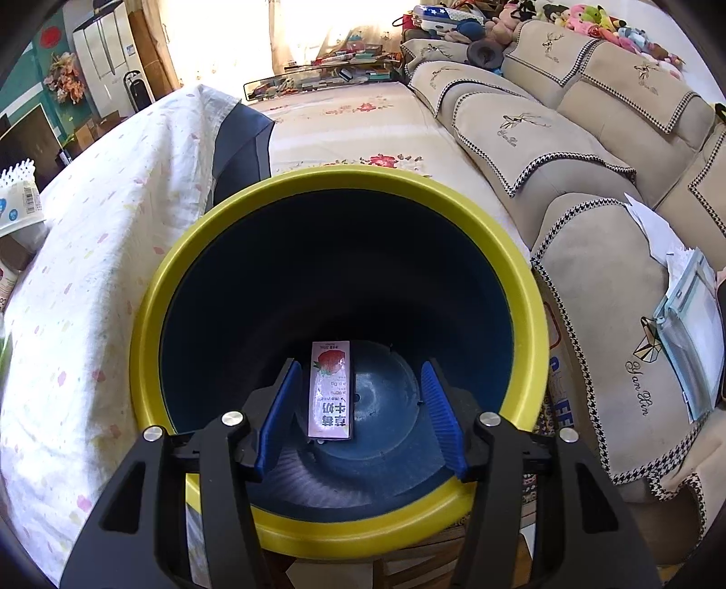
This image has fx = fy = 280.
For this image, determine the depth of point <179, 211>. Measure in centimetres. Approximately 19.4 centimetres.
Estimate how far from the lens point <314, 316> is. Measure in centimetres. Approximately 24.1 centimetres.
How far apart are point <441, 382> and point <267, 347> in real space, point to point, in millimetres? Approximately 170 millimetres.
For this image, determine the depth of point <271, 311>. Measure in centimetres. Approximately 22.6 centimetres.
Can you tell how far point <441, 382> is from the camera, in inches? Approximately 3.8 inches.
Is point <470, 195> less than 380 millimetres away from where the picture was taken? No.
